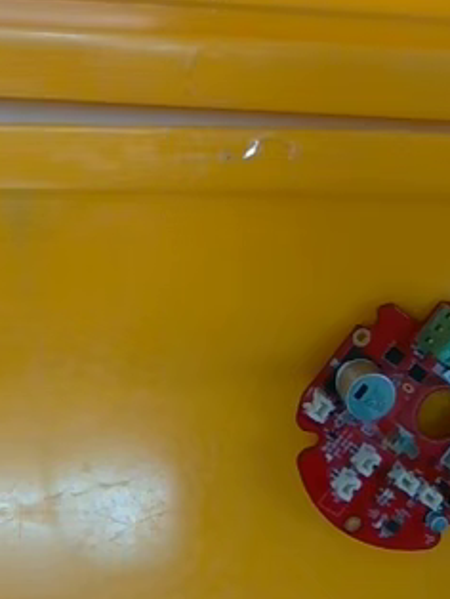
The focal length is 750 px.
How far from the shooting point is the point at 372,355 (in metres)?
0.247

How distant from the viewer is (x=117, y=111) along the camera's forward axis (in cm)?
16.5

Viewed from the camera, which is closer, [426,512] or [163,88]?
[163,88]

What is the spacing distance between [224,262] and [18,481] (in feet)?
0.366

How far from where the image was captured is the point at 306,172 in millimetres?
167

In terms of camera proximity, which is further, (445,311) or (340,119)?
(445,311)

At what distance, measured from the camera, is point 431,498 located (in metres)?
0.259

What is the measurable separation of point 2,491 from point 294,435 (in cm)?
10.7

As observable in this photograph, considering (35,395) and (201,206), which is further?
(35,395)

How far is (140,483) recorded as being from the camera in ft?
0.896

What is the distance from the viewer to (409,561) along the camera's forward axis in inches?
11.45

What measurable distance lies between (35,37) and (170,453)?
0.159 m

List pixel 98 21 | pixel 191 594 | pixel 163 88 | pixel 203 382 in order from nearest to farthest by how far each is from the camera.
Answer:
pixel 163 88
pixel 98 21
pixel 203 382
pixel 191 594

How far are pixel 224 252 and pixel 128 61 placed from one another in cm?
9.2

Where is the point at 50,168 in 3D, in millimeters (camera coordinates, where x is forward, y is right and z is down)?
(165, -38, -29)

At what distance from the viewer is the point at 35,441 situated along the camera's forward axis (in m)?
0.265

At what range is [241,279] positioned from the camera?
9.60 inches

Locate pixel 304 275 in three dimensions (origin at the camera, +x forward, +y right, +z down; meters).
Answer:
(0.244, 0.026, -0.008)

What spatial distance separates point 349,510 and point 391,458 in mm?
24

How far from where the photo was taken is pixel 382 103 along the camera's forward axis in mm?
161

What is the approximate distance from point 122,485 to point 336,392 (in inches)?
3.43

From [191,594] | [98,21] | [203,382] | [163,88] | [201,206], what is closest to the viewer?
[163,88]

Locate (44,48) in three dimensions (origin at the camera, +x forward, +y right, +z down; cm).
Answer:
(15.6, -3.7, -5.2)
